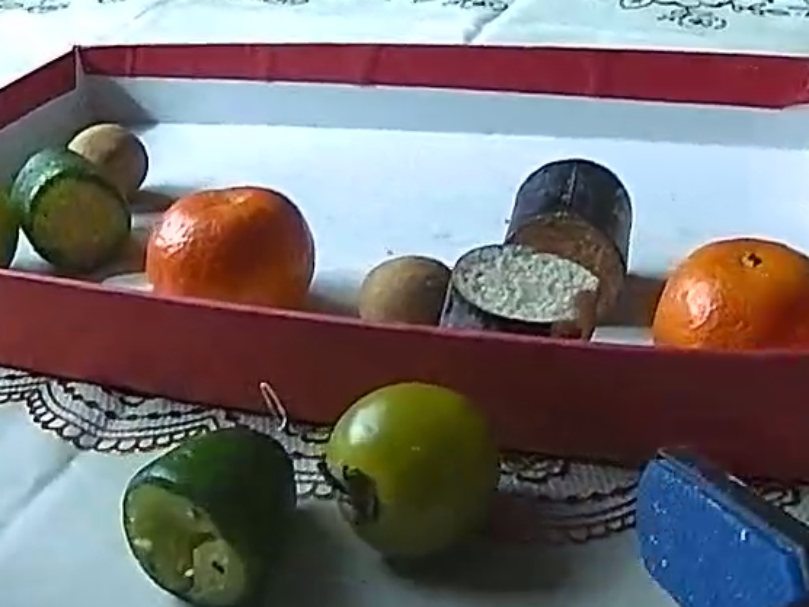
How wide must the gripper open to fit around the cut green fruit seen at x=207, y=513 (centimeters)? roughly 3.1 cm
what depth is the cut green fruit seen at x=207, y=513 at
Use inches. It's 7.6 in away.
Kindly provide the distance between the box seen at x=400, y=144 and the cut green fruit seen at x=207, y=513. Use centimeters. I'd say 22.9 cm.
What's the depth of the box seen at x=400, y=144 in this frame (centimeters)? I'd estimate 40.2 cm.
